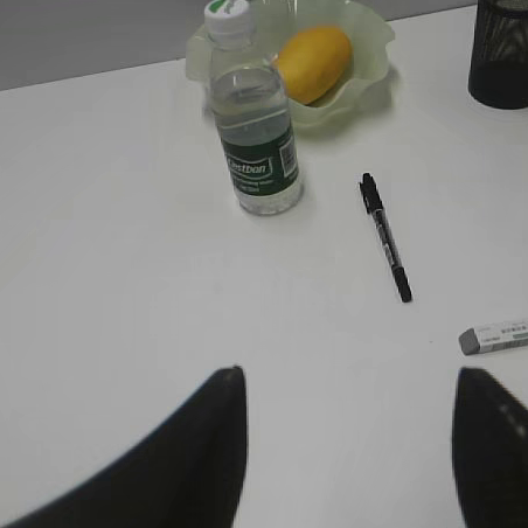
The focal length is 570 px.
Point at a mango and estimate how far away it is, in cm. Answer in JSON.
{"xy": [313, 60], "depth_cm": 56.6}
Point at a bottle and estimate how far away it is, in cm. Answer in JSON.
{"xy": [248, 101], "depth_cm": 41.6}
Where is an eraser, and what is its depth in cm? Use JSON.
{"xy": [484, 339], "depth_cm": 38.9}
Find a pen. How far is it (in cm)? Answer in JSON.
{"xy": [367, 187], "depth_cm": 49.8}
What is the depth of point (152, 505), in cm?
7.1
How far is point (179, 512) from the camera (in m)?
0.078
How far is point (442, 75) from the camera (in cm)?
62.0
